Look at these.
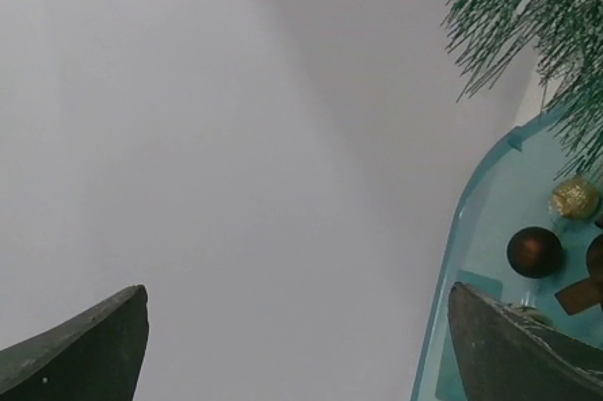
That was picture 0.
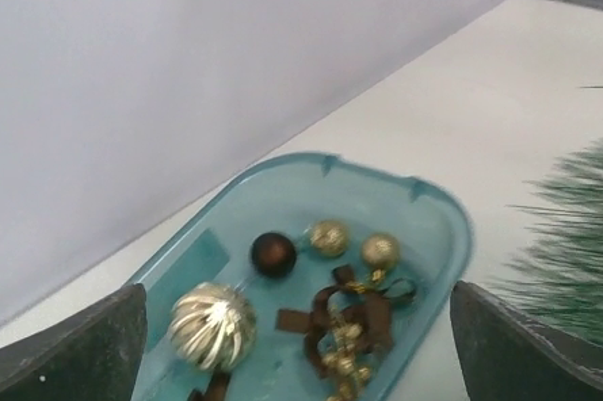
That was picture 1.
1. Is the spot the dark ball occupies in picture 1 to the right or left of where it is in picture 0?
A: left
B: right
A
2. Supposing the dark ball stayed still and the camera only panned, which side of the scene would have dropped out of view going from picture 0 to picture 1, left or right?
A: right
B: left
B
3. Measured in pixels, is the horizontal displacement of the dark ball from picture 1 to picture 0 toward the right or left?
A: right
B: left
A
